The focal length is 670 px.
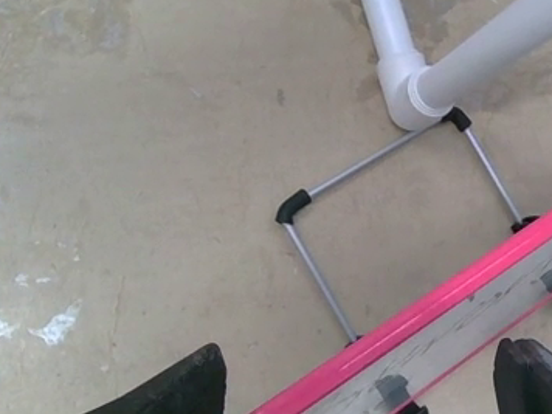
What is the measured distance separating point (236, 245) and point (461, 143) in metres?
0.176

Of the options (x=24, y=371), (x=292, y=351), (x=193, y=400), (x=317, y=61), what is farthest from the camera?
(x=317, y=61)

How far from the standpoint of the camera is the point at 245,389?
1.360 ft

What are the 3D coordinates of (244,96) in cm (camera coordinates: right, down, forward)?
(-1.8, -7.0, 44.2)

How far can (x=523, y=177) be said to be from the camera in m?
0.473

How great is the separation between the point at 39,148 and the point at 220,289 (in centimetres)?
13.0

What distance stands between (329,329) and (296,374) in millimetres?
35

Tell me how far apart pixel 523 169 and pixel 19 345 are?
1.138 ft

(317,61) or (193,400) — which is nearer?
(193,400)

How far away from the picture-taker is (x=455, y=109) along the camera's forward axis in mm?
461

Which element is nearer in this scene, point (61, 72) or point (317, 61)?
point (61, 72)

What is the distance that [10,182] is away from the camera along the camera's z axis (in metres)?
0.409

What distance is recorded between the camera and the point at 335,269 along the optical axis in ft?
1.430

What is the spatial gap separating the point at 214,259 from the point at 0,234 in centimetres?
11.6

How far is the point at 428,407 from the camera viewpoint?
0.434 m

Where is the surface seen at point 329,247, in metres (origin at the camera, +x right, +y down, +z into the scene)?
(0.036, 0.027, 0.438)

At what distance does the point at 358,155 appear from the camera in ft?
1.478

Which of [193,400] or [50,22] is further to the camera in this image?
[50,22]

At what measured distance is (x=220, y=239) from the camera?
425 millimetres

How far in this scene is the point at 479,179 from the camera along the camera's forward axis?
1.527 ft

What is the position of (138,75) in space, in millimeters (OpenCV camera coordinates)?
(-80, -79, 432)

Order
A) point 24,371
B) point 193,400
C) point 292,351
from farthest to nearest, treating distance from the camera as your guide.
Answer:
point 292,351, point 24,371, point 193,400

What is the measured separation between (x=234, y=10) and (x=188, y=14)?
0.030m
